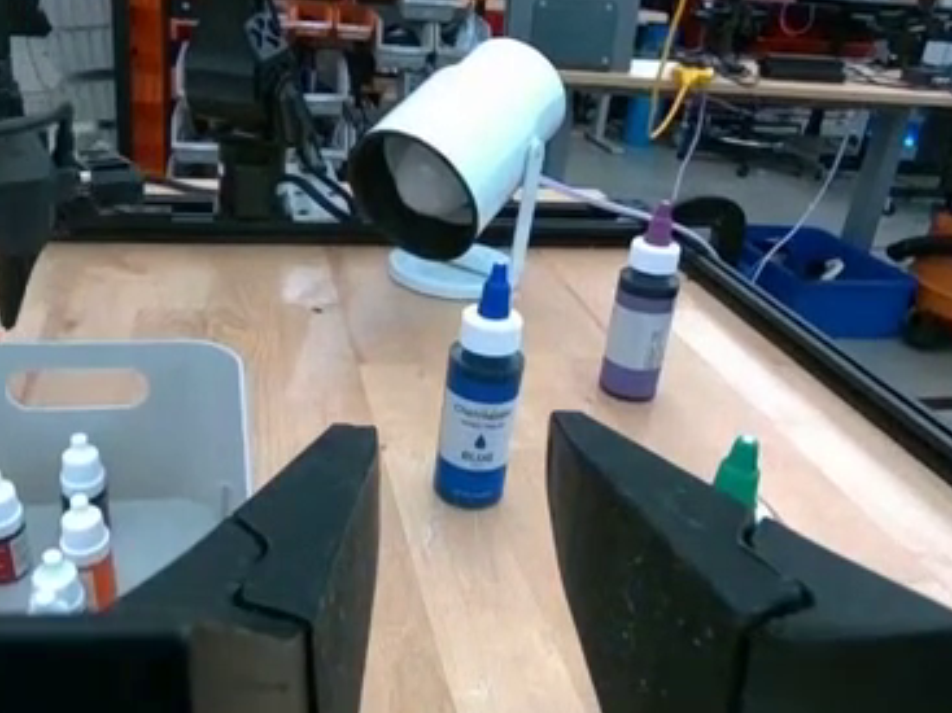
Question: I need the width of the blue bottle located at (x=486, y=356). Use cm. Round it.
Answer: 3 centimeters

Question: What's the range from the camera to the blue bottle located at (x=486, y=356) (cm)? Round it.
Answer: 36 centimeters

